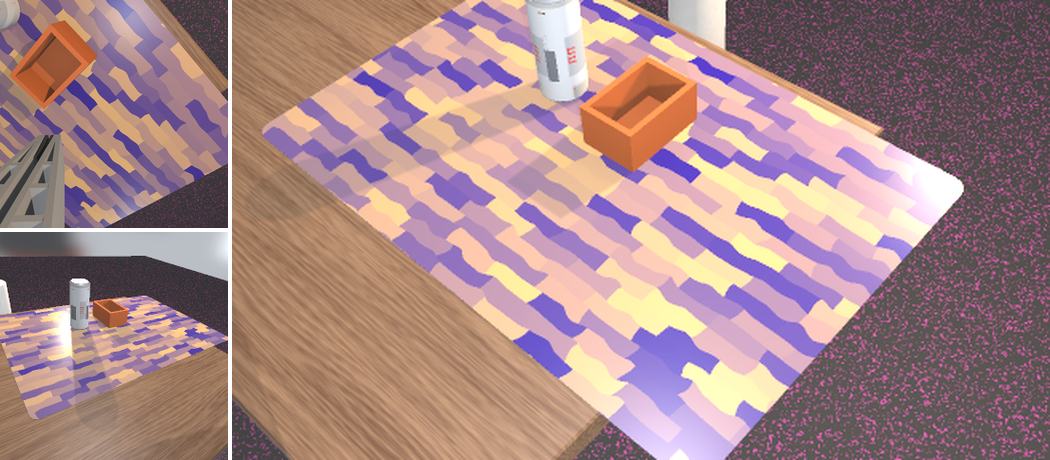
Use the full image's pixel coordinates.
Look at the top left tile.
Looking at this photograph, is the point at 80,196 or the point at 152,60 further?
the point at 80,196

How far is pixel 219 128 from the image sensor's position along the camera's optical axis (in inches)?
14.77

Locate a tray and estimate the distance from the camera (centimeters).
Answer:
[53, 63], 37.6 centimeters

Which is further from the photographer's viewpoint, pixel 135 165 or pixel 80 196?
pixel 80 196

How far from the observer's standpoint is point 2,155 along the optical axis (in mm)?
483

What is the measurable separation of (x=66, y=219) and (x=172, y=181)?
0.817 feet

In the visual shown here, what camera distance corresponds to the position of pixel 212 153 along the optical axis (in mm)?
395

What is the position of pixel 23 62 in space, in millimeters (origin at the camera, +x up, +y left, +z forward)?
(70, 123, 334)

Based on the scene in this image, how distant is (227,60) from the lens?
975 mm

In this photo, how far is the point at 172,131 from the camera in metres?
0.392

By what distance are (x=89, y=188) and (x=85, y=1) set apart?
0.330 meters

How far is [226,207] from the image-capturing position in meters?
1.282

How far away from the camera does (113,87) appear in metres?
0.378

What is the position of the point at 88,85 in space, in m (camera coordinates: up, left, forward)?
(0.044, 0.039, 0.385)

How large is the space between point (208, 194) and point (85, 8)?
1.201 meters

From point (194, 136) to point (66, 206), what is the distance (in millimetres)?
301

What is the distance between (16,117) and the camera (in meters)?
0.437

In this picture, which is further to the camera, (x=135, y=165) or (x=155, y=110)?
(x=135, y=165)
